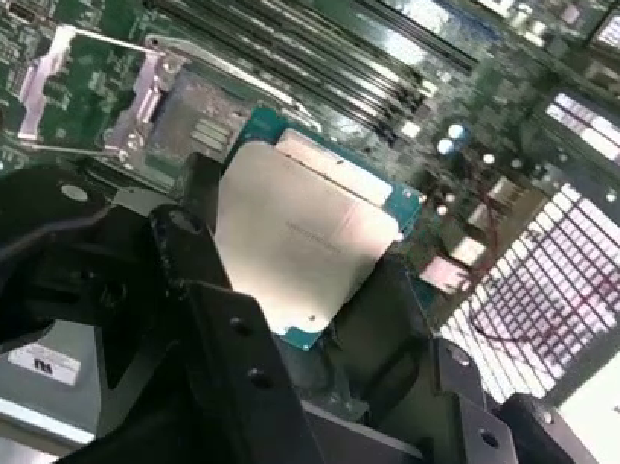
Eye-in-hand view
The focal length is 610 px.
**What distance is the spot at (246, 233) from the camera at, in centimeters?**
14.5 centimeters

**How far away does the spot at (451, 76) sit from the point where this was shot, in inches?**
12.8 inches

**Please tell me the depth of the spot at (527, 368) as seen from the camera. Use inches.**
10.7 inches

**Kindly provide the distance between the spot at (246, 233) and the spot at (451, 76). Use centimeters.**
21.5 centimeters

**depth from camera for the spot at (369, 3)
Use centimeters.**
30.4 centimeters

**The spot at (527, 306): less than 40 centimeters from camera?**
yes

